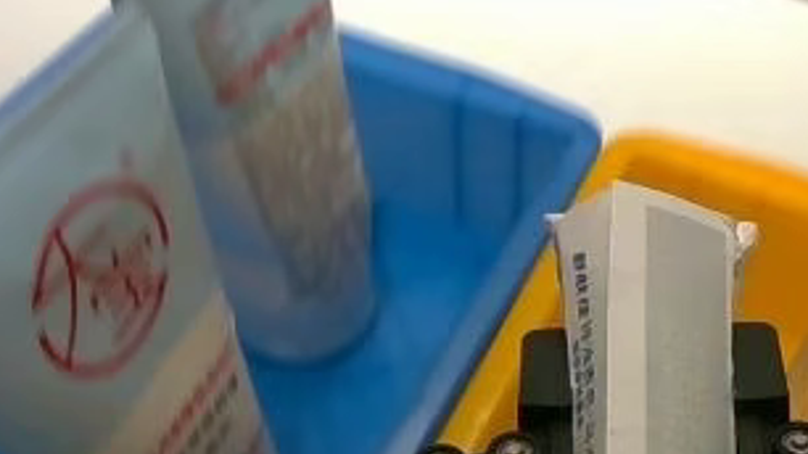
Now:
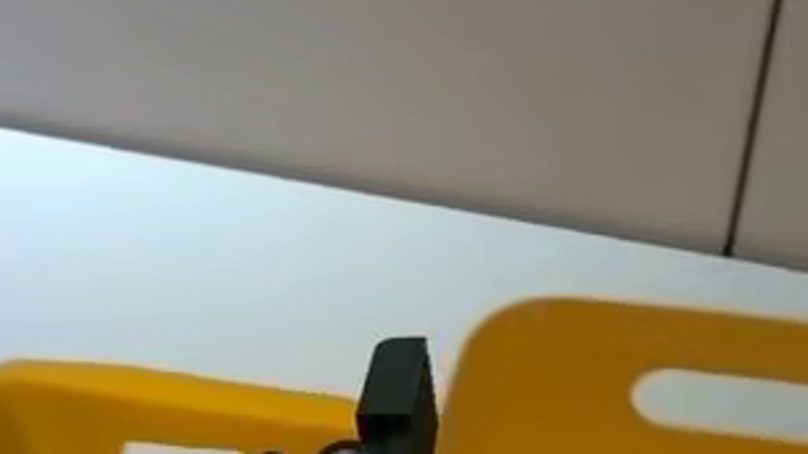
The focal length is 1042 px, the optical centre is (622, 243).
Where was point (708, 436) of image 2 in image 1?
out of view
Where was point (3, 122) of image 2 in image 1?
out of view
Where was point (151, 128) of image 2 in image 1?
out of view
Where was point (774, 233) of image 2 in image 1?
out of view
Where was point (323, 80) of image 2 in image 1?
out of view
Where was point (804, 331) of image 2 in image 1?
out of view
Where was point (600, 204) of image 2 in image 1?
out of view
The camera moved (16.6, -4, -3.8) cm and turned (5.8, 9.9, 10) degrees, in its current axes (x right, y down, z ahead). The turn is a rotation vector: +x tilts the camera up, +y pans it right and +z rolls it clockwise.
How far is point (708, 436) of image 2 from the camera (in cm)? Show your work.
In image 1: out of view, so can't triangulate
Estimated depth: about 39.9 cm
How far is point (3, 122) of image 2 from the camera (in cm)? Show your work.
In image 1: out of view, so can't triangulate
Estimated depth: about 58.9 cm
